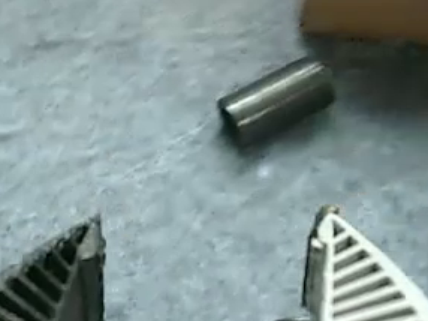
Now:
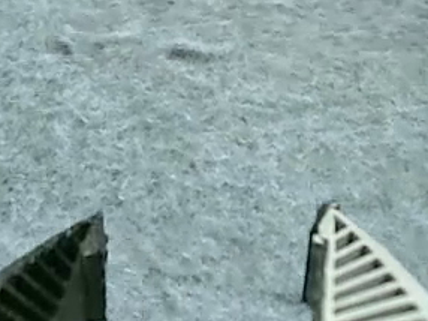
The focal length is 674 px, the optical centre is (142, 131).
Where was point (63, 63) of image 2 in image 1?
out of view
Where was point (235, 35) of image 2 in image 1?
[26, 113]
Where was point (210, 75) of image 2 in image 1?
[10, 151]
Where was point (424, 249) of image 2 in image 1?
[201, 248]
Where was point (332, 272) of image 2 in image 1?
on the gripper
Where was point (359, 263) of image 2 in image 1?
on the gripper
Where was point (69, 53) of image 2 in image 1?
out of view
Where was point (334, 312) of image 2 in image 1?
on the gripper
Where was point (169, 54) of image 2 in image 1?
out of view
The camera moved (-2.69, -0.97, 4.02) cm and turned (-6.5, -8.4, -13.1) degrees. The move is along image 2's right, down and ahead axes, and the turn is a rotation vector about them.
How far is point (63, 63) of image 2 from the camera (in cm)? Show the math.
In image 1: out of view, so can't triangulate
Estimated depth ≈ 19.8 cm
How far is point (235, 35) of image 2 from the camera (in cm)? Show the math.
In image 1: (26, 113)
Lens distortion: small
Corrected for the turn = (26, 113) rotated by (6.5, 8.4, 13.1) degrees = (140, 23)
Shift in x = 140 - 235 = -95 px
Pixels from centre = 140 - 142 = -2 px
Depth = (focal length * move right - pixels from centre * move ahead) / shift = (674 * (-2.69) - (-2) * 4.02) / (-95) = (-1813.06 - (-8.04)) / (-95) = -1805.02 / (-95) = 19.0 cm
